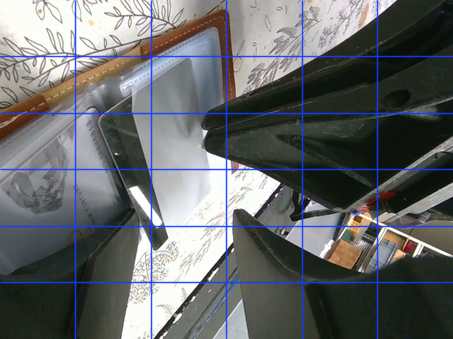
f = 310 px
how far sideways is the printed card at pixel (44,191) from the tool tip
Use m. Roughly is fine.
Roughly 0.04 m left for the printed card at pixel (44,191).
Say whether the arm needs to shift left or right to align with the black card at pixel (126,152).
Left, that's it.
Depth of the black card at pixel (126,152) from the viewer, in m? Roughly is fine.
About 0.13 m.
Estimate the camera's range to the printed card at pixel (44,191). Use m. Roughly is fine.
Maybe 0.10 m.
